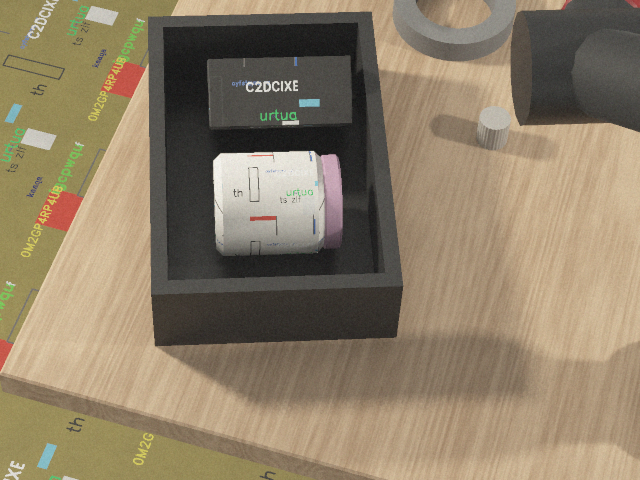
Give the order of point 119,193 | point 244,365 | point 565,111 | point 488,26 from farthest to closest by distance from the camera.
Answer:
point 488,26 > point 119,193 > point 244,365 > point 565,111

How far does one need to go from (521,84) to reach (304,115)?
221 millimetres

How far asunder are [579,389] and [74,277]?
0.43 metres

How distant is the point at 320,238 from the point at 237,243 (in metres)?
0.07

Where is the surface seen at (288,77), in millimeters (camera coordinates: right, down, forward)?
(-27, -139, 1494)

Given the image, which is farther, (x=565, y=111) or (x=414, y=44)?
(x=414, y=44)

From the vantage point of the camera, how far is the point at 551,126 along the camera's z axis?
1590 millimetres

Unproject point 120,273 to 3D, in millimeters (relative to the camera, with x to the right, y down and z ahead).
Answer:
(-169, 28, 1476)

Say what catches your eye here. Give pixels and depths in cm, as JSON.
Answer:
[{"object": "jar", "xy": [277, 203], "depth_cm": 142.5}, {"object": "box", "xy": [279, 92], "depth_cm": 149.4}]

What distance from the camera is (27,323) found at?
1443 mm

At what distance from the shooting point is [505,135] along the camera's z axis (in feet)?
5.12

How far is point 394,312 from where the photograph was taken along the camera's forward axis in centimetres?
141.7

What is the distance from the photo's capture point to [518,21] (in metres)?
1.36

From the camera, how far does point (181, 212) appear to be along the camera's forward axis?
1.51m

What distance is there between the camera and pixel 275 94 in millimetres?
1494

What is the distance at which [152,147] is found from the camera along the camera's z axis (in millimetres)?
1462

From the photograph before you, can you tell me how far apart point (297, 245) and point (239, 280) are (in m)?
0.08

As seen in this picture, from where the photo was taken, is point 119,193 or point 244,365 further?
point 119,193
